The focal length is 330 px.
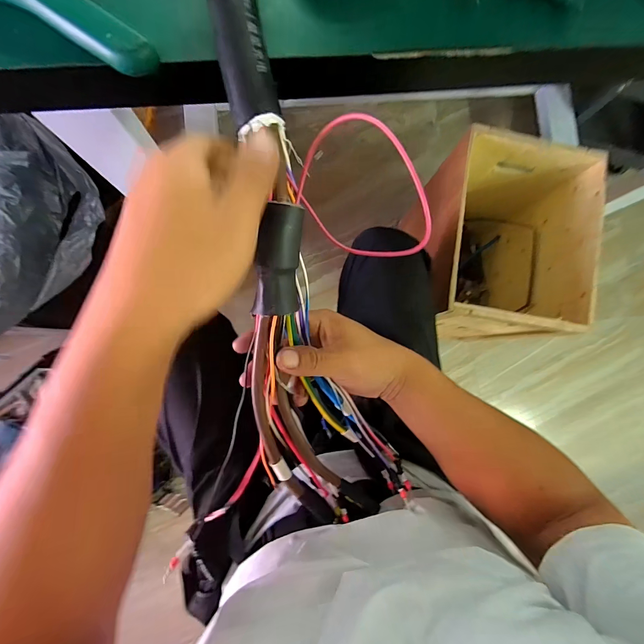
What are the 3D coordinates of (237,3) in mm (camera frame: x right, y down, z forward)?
(-49, -186, 198)

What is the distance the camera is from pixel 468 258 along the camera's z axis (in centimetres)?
105.9

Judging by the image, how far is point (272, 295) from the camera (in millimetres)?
234

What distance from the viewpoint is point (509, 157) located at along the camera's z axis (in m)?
0.66

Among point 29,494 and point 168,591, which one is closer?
point 29,494

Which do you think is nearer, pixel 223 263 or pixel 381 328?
pixel 223 263

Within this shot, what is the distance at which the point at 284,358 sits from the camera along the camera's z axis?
9.93 inches

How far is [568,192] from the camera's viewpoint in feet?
2.26

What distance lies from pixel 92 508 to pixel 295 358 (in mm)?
146

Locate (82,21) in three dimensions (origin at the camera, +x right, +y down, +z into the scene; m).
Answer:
(-0.145, -0.181, 0.206)

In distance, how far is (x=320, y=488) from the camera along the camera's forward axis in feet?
1.06

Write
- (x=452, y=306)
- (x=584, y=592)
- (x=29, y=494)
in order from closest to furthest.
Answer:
1. (x=29, y=494)
2. (x=584, y=592)
3. (x=452, y=306)

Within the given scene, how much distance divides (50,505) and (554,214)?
36.05 inches

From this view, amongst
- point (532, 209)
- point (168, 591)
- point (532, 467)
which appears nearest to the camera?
point (532, 467)

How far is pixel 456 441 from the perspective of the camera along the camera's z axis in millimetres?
288

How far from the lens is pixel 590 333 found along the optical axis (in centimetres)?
95.9

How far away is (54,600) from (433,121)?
4.361 feet

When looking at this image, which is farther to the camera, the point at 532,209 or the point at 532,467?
the point at 532,209

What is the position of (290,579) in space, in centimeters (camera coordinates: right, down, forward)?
(-2.5, 20.0, 25.2)

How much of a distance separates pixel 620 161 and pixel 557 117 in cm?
35.1

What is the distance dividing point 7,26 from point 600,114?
1.54 meters

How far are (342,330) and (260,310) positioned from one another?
0.246 ft

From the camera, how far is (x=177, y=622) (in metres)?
0.39
